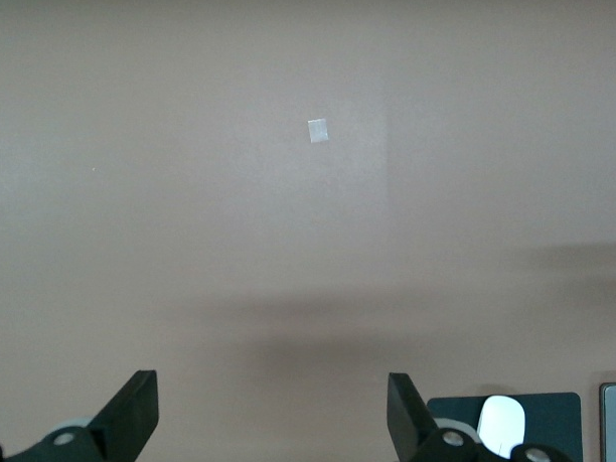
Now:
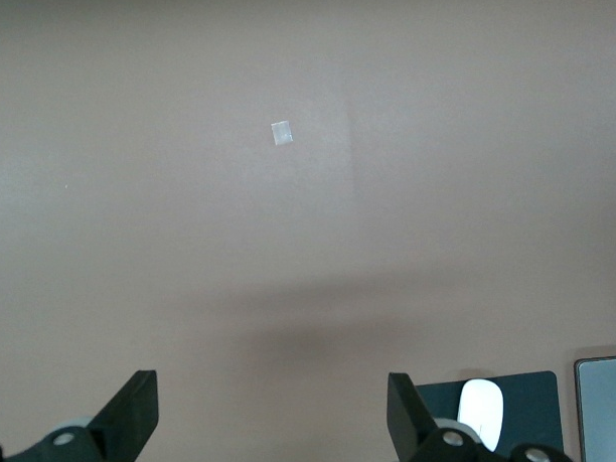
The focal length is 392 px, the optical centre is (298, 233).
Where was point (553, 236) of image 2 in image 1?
[585, 254]
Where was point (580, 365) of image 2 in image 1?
[606, 389]
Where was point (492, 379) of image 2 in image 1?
[514, 397]
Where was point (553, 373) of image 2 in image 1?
[576, 395]
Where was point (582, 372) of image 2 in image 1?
[607, 396]
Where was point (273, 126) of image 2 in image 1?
[309, 123]
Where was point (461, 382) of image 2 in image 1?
[482, 398]
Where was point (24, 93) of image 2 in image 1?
[59, 72]
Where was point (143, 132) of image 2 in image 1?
[177, 120]
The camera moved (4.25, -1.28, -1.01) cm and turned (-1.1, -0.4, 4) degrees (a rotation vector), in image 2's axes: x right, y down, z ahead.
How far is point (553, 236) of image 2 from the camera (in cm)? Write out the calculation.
Same point in image 1: (585, 254)
Lens distortion: small
Without the rotation = (585, 254) rotated by (1.1, 0.4, -4) degrees = (590, 226)
Shift in x = 590 - 553 = 37 px
Pixels from centre = 590 - 298 = 292 px
Depth = (focal length * move right - pixels from centre * move ahead) / shift = (392 * 4.25 - 292 * (-1.01)) / 37 = (1666 - (-294.92)) / 37 = 1960.92 / 37 = 53.0 cm
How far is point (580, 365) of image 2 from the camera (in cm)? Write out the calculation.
Same point in image 1: (606, 389)
Lens distortion: small
Without the rotation = (606, 389) rotated by (1.1, 0.4, -4) degrees = (618, 359)
Shift in x = 618 - 580 = 38 px
Pixels from centre = 618 - 298 = 320 px
Depth = (focal length * move right - pixels from centre * move ahead) / shift = (392 * 4.25 - 320 * (-1.01)) / 38 = (1666 - (-323.2)) / 38 = 1989.2 / 38 = 52.3 cm
